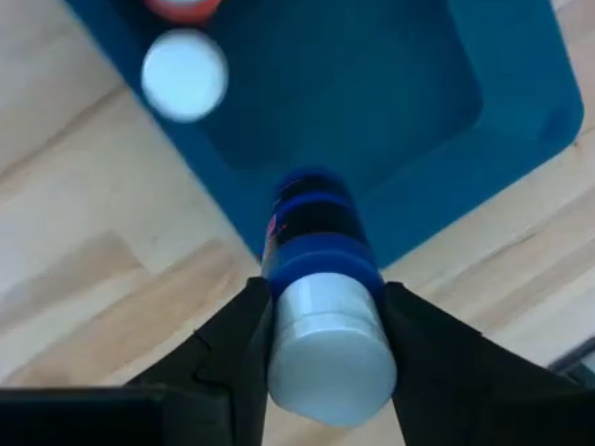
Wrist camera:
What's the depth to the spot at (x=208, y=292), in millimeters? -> 293 mm, roughly.
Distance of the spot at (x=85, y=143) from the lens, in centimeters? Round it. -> 24 cm.
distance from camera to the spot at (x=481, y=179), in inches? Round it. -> It's roughly 10 in from the lens.
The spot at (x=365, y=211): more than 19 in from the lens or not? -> no
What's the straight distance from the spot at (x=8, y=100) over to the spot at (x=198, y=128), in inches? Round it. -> I get 4 in.
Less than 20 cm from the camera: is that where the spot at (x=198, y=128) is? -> no
